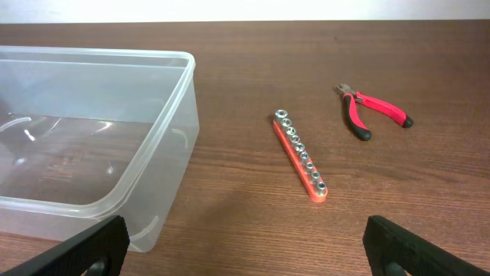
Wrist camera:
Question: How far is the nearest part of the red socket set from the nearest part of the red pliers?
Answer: 7.2 centimeters

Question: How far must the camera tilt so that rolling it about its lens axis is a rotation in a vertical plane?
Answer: 46 degrees

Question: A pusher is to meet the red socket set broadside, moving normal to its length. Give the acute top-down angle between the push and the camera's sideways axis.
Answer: 12 degrees

